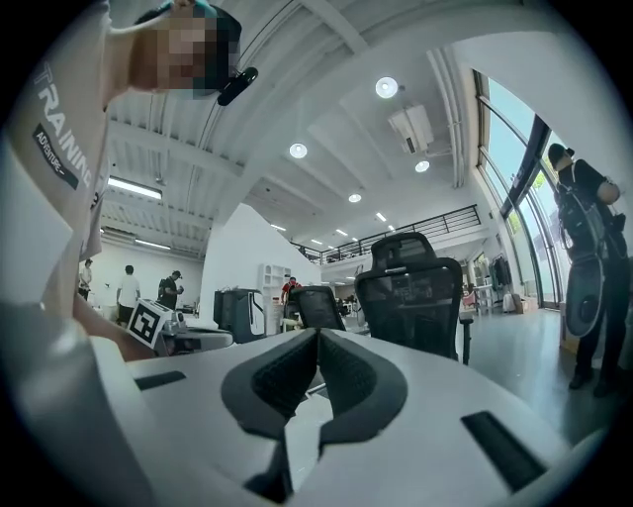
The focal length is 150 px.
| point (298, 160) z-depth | 4.96 m |
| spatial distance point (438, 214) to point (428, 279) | 6.09 m |
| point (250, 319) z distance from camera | 2.37 m |
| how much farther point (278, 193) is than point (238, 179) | 4.25 m |
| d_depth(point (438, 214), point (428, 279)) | 4.17 m |
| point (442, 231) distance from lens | 4.55 m |
